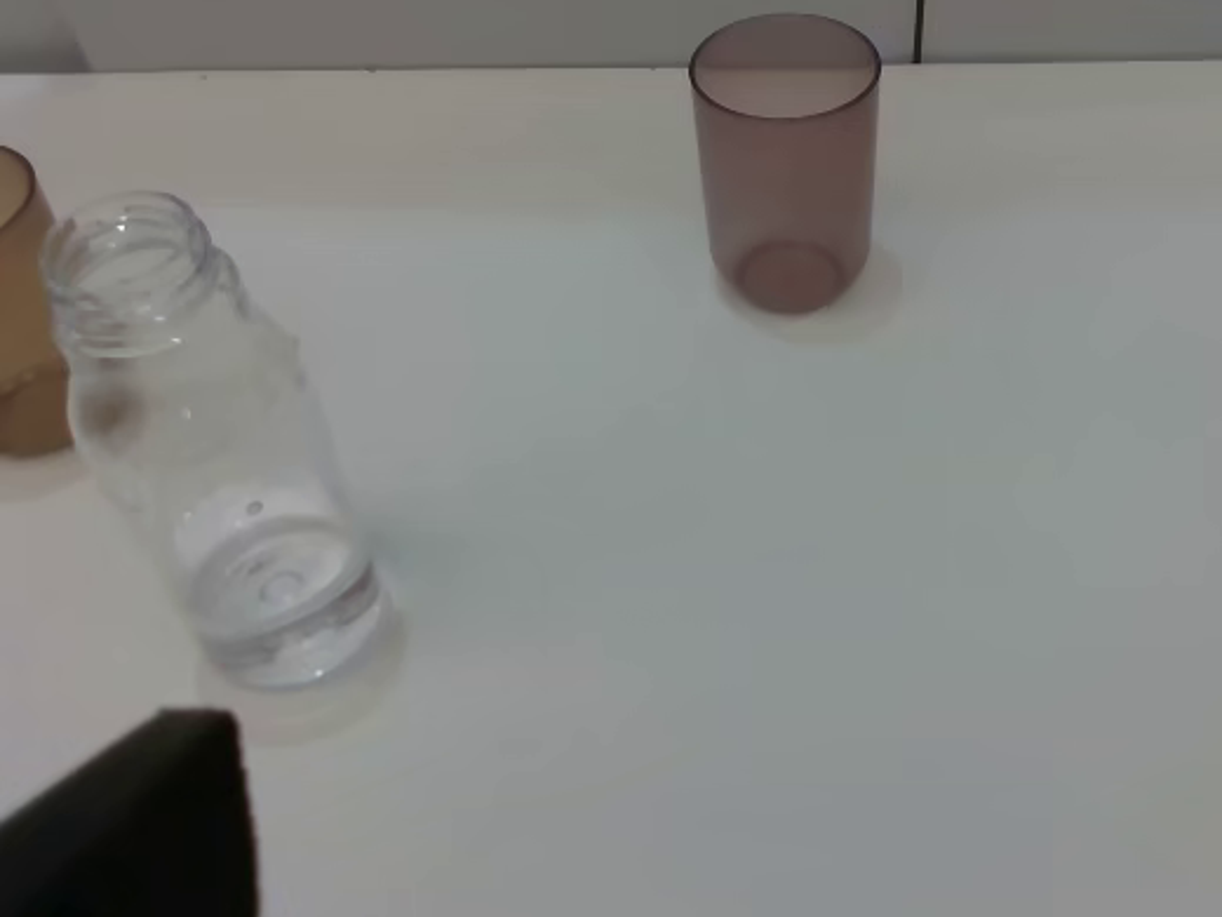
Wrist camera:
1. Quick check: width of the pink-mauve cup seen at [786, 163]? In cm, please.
Around 6.3 cm.
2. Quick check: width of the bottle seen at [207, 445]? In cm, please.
Around 6.1 cm.
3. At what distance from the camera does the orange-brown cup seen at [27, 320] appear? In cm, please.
Around 48.1 cm.
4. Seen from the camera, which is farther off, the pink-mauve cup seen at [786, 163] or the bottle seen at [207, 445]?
The pink-mauve cup.
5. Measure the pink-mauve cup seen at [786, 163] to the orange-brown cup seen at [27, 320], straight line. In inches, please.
Around 10.2 in.
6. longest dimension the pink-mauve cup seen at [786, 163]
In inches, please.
Around 4.4 in.
